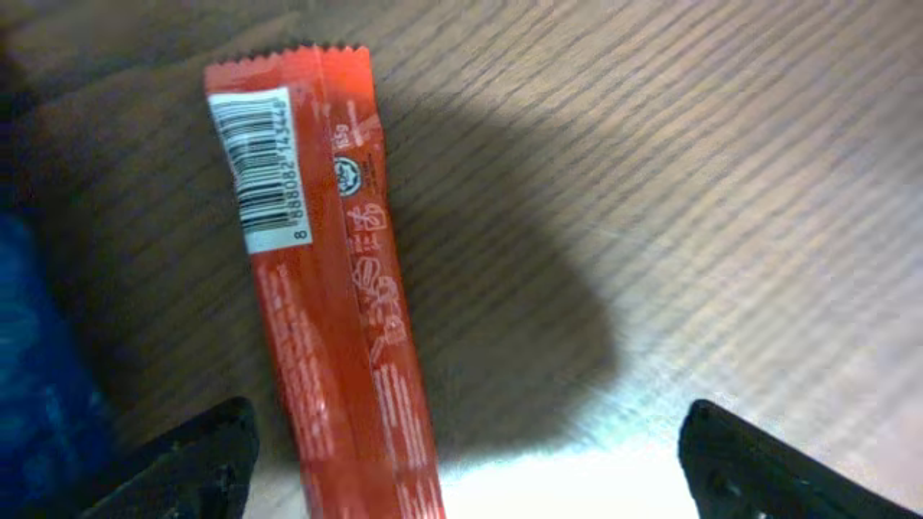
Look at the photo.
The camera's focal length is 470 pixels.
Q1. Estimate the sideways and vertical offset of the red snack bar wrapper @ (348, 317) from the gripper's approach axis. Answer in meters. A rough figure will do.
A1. 0.02 meters to the left, then 0.02 meters up

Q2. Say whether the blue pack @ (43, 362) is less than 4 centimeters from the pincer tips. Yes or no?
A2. No

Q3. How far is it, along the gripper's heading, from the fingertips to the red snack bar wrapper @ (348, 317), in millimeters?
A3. 9 millimeters

